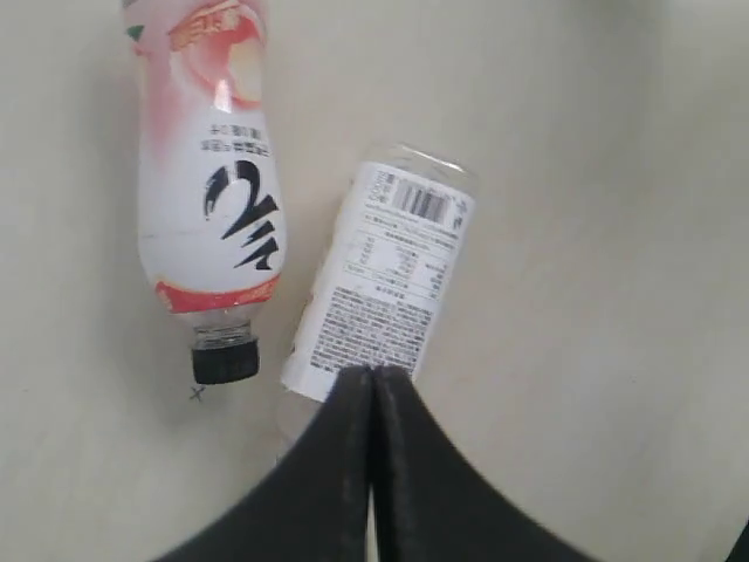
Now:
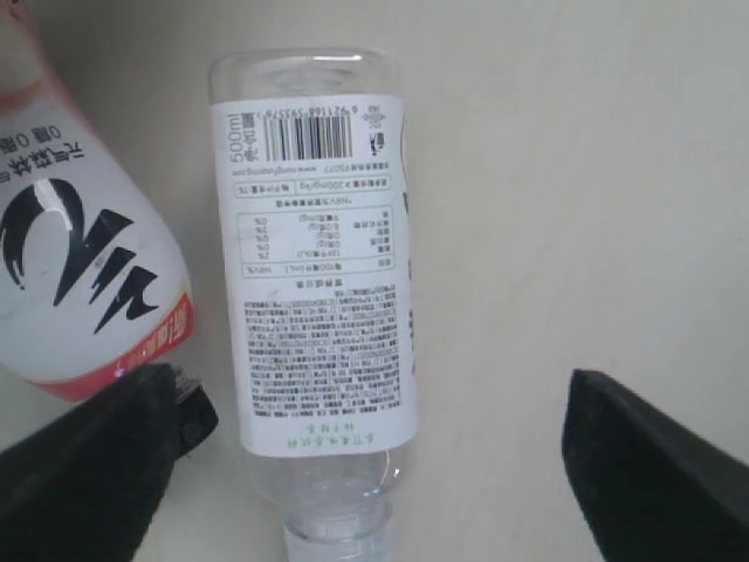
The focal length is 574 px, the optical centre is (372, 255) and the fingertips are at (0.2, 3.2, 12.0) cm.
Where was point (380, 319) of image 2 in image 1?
[416, 330]
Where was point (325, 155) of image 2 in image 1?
[427, 217]
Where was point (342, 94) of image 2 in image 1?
[449, 187]
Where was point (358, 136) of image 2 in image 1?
[450, 214]
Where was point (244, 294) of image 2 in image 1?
[338, 281]
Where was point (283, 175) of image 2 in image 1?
[397, 218]
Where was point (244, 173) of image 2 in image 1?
[373, 208]
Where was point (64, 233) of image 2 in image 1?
[246, 198]
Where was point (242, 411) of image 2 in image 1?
[300, 359]
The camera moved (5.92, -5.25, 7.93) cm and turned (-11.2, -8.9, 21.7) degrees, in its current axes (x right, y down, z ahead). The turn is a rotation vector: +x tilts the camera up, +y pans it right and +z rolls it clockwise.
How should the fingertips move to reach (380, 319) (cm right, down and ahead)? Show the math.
In image 1: (416, 330)
Lens distortion: small
With the camera's turn undone = (416, 330) rotated by (11.2, 8.9, -21.7) degrees = (509, 181)
Disparity in y = 181 - 319 = -138 px
Pixels from centre = 181 - 255 = -74 px
Depth = (focal length * move down - pixels from centre * move ahead) / disparity = (574 * (-5.25) - (-74) * 7.93) / (-138) = (-3013.5 - (-586.82)) / (-138) = -2426.68 / (-138) = 17.6 cm
Right of the camera = (x - centre x) * depth / focal length = (380 - 372) * 17.6 / 574 = 0.2 cm
Down from the camera = (y - centre y) * depth / focal length = (319 - 255) * 17.6 / 574 = 2.0 cm
From the fingertips = (right, down, depth) - fingertips = (0.2, 2.0, 17.6) - (0.2, 3.2, 12.0) = (0.0, -1.2, 5.6) cm
Between the fingers? no
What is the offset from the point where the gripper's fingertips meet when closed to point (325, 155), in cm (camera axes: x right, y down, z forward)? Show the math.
In image 1: (427, 217)
Lens distortion: small
With the camera's turn undone = (427, 217) rotated by (11.2, 8.9, -21.7) degrees = (480, 65)
Disparity in x = 480 - 325 = 155 px
Pixels from centre = 480 - 372 = 108 px
Depth = (focal length * move right - pixels from centre * move ahead) / disparity = (574 * 5.92 - 108 * 7.93) / 155 = (3398.08 - 856.44) / 155 = 2541.64 / 155 = 16.4 cm
Right of the camera = (x - centre x) * depth / focal length = (325 - 372) * 16.4 / 574 = -1.3 cm
Down from the camera = (y - centre y) * depth / focal length = (155 - 255) * 16.4 / 574 = -2.9 cm
From the fingertips = (right, down, depth) - fingertips = (-1.3, -2.9, 16.4) - (0.2, 3.2, 12.0) = (-1.5, -6.1, 4.4) cm
Between the fingers? no
